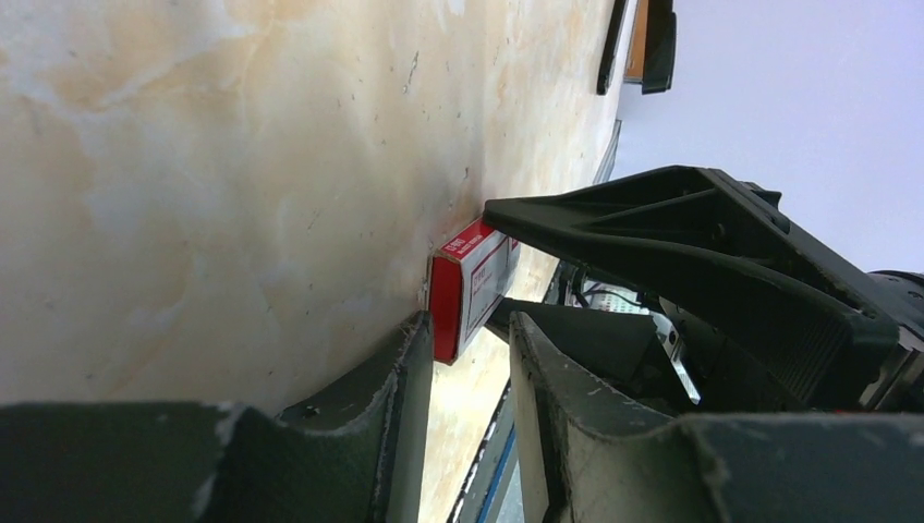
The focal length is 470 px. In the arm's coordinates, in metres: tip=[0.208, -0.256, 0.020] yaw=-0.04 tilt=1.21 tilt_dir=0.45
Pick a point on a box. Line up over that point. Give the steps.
Box: at (473, 264)
Going straight down, the gripper lands at: (426, 312)
Gap right in the picture ≈ 0.011 m
Gap up in the picture ≈ 0.015 m
Picture right, in the arm's axes = (cos(yaw), sin(yaw)) = (cos(-0.04), sin(-0.04)) = (0.999, -0.040)
Picture up, in the arm's axes = (-sin(yaw), cos(yaw)) = (0.040, 0.999)
Move = gap right × picture right + gap up × picture up = 0.011 × (0.999, -0.040) + 0.015 × (0.040, 0.999) = (0.012, 0.015) m
Goal = tip + move = (0.208, -0.256) + (0.012, 0.015) = (0.220, -0.241) m
Distance to move = √(0.012² + 0.015²) = 0.019 m
Lined up before the move (within 0.02 m)? 0.019 < 0.02, so yes
